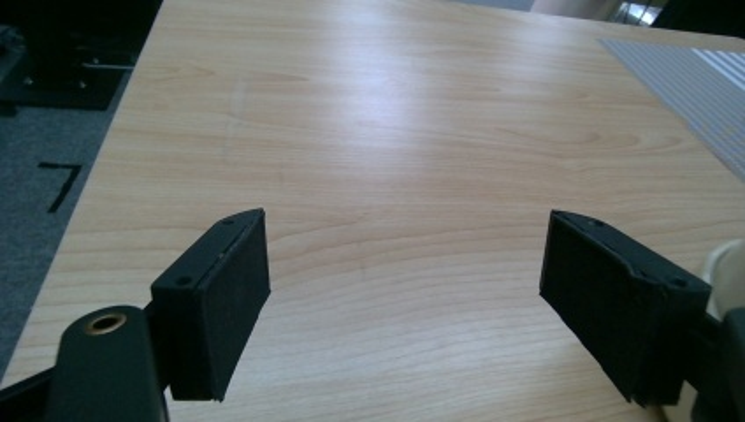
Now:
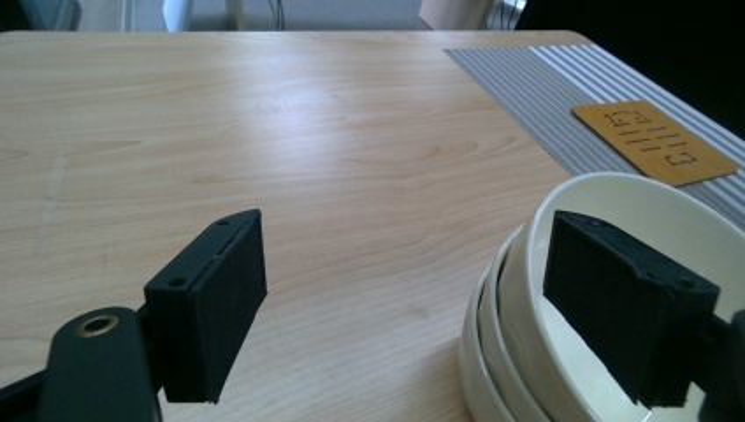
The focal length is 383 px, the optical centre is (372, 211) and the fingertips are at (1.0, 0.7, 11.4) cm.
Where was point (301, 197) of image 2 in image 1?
[460, 157]
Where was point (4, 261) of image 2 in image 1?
[199, 162]
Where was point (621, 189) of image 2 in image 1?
out of view
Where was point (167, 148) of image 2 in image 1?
[333, 89]
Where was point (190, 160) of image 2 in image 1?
[354, 103]
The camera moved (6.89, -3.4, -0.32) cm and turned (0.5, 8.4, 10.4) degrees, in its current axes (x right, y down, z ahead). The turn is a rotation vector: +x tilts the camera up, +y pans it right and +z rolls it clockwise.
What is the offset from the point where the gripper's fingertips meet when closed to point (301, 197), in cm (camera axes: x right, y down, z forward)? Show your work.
Same point in image 1: (460, 157)
Lens distortion: small
Without the rotation = (460, 157) rotated by (-0.5, -8.4, -10.4) degrees = (392, 152)
Parallax in x = 392 - 301 = 91 px
Pixels from centre = 392 - 372 = 20 px
Depth = (focal length · move right - pixels from centre · move ahead) / parallax = (383 · 6.89 - 20 · (-0.32)) / 91 = (2638.87 - (-6.4)) / 91 = 2645.27 / 91 = 29.1 cm
Right of the camera = (x - centre x) · depth / focal length = (301 - 372) · 29.1 / 383 = -5.4 cm
Down from the camera = (y - centre y) · depth / focal length = (197 - 211) · 29.1 / 383 = -1.1 cm
From the fingertips = (right, down, depth) - fingertips = (-5.4, -1.1, 29.1) - (1.0, 0.7, 11.4) = (-6.4, -1.8, 17.7) cm
If I closed now, would that point be between the fingertips? no
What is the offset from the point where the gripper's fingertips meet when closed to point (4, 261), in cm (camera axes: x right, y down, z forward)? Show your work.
Same point in image 1: (199, 162)
Lens distortion: small
Without the rotation = (199, 162) rotated by (-0.5, -8.4, -10.4) degrees = (120, 201)
Parallax in x = 120 - 4 = 116 px
Pixels from centre = 120 - 372 = -252 px
Depth = (focal length · move right - pixels from centre · move ahead) / parallax = (383 · 6.89 - (-252) · (-0.32)) / 116 = (2638.87 - 80.64) / 116 = 2558.23 / 116 = 22.1 cm
Right of the camera ≈ -21.5 cm
Down from the camera ≈ 2.9 cm
From the fingertips = (right, down, depth) - fingertips = (-21.5, 2.9, 22.1) - (1.0, 0.7, 11.4) = (-22.5, 2.2, 10.7) cm
If I closed now, would that point be between the fingertips? no
